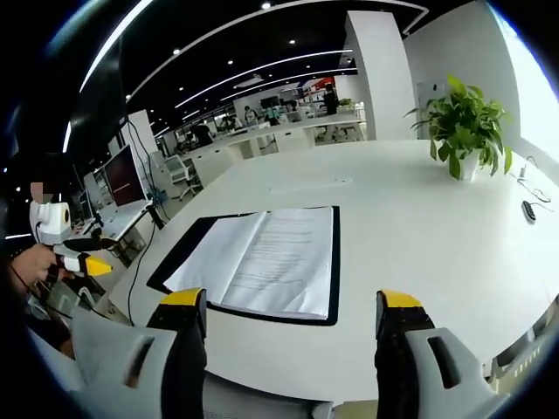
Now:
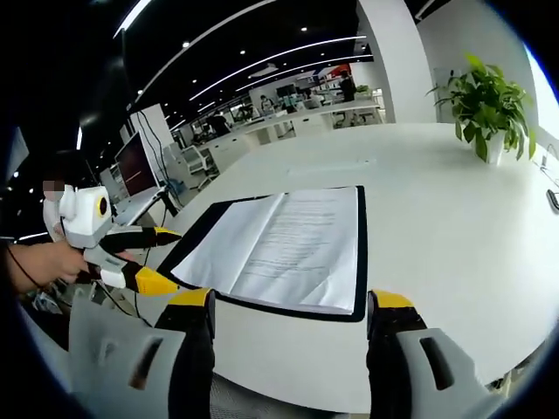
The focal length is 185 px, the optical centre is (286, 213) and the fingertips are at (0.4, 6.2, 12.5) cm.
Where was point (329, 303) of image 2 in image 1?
[307, 310]
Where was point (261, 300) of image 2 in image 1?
[249, 309]
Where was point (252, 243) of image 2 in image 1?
[238, 258]
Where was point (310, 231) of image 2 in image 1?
[290, 249]
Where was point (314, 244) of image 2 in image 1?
[293, 260]
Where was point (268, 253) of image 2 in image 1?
[253, 268]
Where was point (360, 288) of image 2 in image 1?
[333, 297]
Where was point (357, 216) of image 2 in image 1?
[332, 235]
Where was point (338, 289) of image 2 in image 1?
[314, 298]
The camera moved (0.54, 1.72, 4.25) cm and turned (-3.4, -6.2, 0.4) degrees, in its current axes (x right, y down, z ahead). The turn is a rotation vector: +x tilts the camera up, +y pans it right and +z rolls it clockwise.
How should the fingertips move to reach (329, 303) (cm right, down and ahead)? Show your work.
Match in image 1: (307, 310)
Lens distortion: small
Without the rotation = (307, 310) rotated by (3.4, 6.2, -0.4) degrees = (327, 298)
Disparity in y = 298 − 303 = -5 px, too small to triangulate
Depth ≈ 20.1 cm
Right of the camera ≈ 5.2 cm
Down from the camera ≈ 10.9 cm
From the fingertips = (right, down, depth) − fingertips = (5.2, 10.9, 20.1) − (0.4, 6.2, 12.5) = (4.8, 4.7, 7.6) cm
Is that point where the fingertips would close? no
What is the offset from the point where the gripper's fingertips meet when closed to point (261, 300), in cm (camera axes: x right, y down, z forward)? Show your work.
Match in image 1: (249, 309)
Lens distortion: too large to triangulate
Depth ≈ 23.7 cm
Right of the camera ≈ -3.5 cm
Down from the camera ≈ 12.2 cm
From the fingertips = (right, down, depth) − fingertips = (-3.5, 12.2, 23.7) − (0.4, 6.2, 12.5) = (-3.9, 6.0, 11.2) cm
Is that point where the fingertips would close? no
